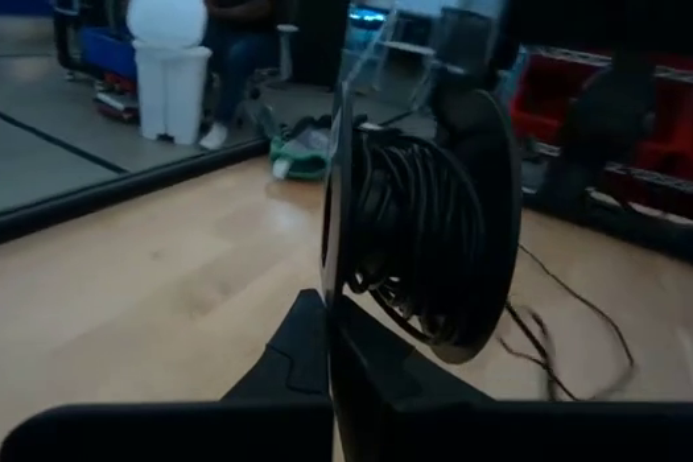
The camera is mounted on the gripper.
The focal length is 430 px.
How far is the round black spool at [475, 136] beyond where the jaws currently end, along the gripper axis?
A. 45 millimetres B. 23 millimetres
B.
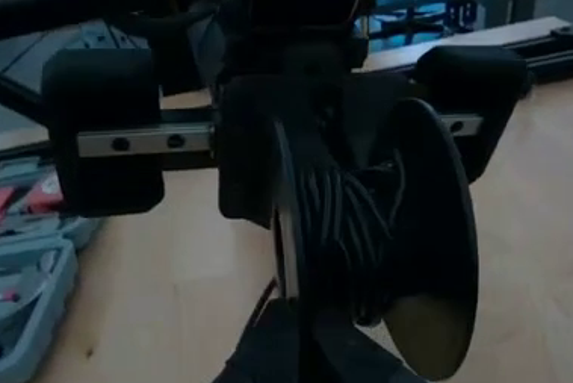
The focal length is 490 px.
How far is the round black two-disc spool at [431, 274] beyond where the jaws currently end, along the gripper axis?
15 millimetres
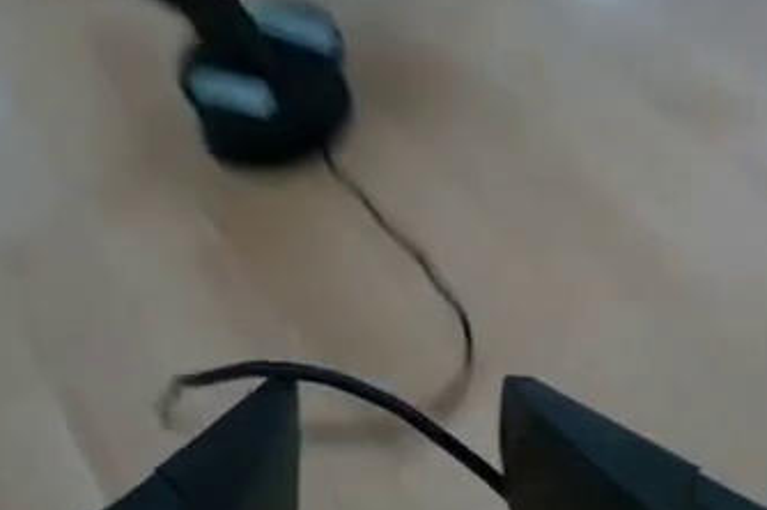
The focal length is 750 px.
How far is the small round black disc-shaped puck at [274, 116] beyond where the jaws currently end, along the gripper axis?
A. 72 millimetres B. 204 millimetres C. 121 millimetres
B.
